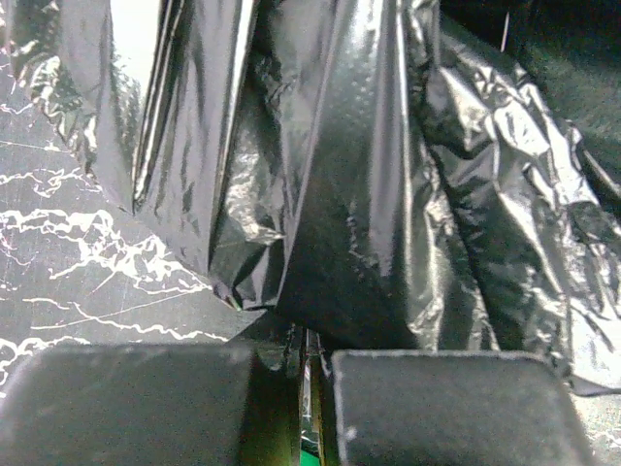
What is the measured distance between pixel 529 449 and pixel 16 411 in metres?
0.042

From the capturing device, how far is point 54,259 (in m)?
0.385

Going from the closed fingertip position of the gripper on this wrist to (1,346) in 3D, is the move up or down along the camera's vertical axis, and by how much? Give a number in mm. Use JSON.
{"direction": "down", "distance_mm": 95}

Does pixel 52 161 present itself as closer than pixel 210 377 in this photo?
No

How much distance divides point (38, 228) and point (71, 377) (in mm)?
444

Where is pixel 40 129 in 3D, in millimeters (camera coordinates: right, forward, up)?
(-286, 394, 113)

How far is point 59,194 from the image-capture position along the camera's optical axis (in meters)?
0.387

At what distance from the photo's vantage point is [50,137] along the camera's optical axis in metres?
0.392

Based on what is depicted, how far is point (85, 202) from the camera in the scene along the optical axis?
0.382m

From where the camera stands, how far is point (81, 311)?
1.240 ft

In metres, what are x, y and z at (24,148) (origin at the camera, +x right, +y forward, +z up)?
(-0.304, 0.396, 0.094)

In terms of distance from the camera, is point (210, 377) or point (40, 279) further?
point (40, 279)

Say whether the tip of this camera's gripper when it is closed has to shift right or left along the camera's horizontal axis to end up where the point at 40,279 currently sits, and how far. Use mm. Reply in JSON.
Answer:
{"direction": "left", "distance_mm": 279}

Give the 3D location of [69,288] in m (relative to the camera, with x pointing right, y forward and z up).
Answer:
(-0.247, 0.381, -0.053)

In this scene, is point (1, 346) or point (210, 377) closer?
point (210, 377)

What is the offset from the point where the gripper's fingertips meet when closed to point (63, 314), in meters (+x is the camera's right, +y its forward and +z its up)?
(-0.251, 0.232, -0.060)

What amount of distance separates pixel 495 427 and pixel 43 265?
1.513 feet

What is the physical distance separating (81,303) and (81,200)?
0.343 ft

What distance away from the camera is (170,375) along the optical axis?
3.7 cm

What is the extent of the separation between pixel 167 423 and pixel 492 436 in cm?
2.9

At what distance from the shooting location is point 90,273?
37.8cm

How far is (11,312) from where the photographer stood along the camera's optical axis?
0.390 metres

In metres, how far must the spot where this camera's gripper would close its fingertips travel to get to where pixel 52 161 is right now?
0.373

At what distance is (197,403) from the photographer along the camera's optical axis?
0.133 ft
